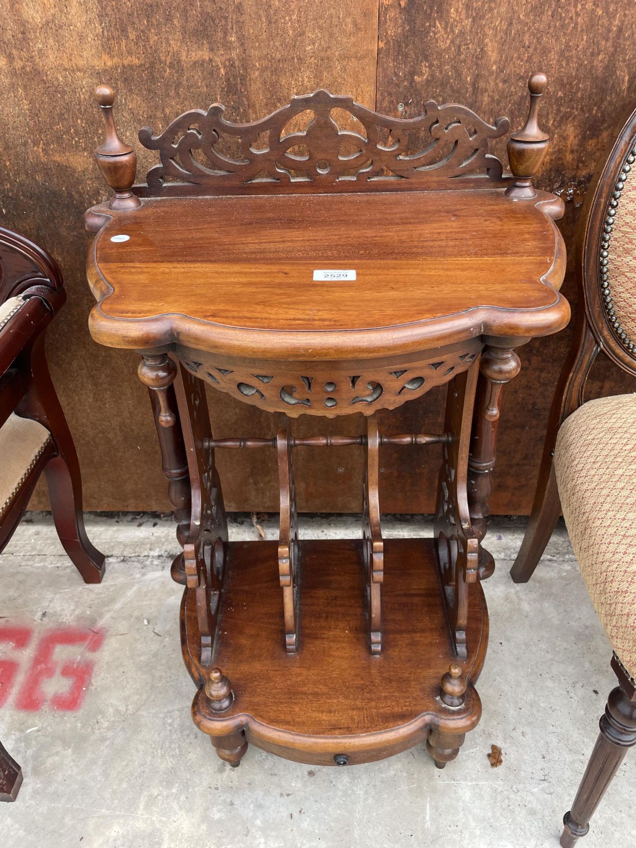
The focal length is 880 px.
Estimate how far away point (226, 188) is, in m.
1.145
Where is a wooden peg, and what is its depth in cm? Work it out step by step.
Location: (115, 156)
Opposite edges: (102, 85), (126, 209)
Size in pixels = sqrt((126 - 102)**2 + (209 - 85)**2) = 126 px
True size ~ 15.4 cm
Distance from the camera = focal length * true size / size in pixels = 880 * 15.4 / 126 = 107.6 cm
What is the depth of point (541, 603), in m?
1.485
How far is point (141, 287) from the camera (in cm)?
95.9
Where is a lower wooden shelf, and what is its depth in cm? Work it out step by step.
Location: (336, 656)
Opposite edges: (183, 654), (483, 659)
Size in pixels = sqrt((483 - 183)**2 + (659 - 654)**2) = 300 px
True size ~ 41.8 cm
Distance from the camera = focal length * true size / size in pixels = 880 * 41.8 / 300 = 122.6 cm
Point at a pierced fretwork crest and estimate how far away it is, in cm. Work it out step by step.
Location: (322, 150)
Opposite edges: (144, 145), (505, 130)
Size in pixels = sqrt((505 - 144)**2 + (145 - 130)**2) = 361 px
True size ~ 46.0 cm
Distance from the camera = focal length * true size / size in pixels = 880 * 46.0 / 361 = 112.1 cm
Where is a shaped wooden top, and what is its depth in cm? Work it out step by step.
Location: (304, 236)
Opposite edges: (91, 280), (562, 266)
Size in pixels = sqrt((562 - 91)**2 + (280 - 266)**2) = 471 px
True size ~ 51.9 cm
Distance from the camera = focal length * true size / size in pixels = 880 * 51.9 / 471 = 97.0 cm
